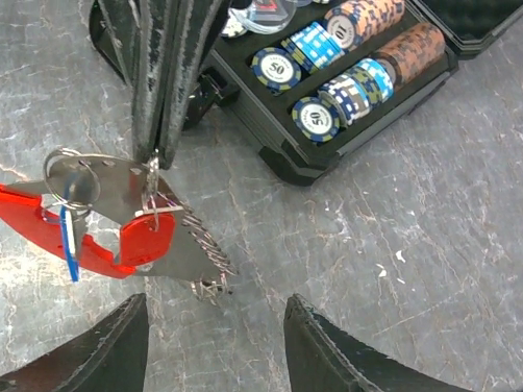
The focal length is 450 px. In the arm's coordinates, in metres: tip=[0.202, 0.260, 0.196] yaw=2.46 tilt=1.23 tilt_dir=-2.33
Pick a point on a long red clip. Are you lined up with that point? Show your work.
Long red clip: at (31, 223)
Spot straight below the gripper: (160, 360)
Offset right in the image ≈ -0.071 m
Offset up in the image ≈ 0.042 m
Image right, in the arm's axes = (cos(yaw), sin(yaw)) = (cos(2.46), sin(2.46)) = (-0.777, 0.630)
Image up, in the arm's axes = (-sin(yaw), cos(yaw)) = (-0.630, -0.777)
Move = offset right × image right + offset up × image up = -0.071 × (-0.777, 0.630) + 0.042 × (-0.630, -0.777) = (0.029, -0.077) m
Target = tip + move = (0.202, 0.260) + (0.029, -0.077) = (0.231, 0.183) m
Distance to move = √(0.029² + (-0.077)²) = 0.082 m
Lined up (within 0.02 m)? 0.082 ≥ 0.02, so no
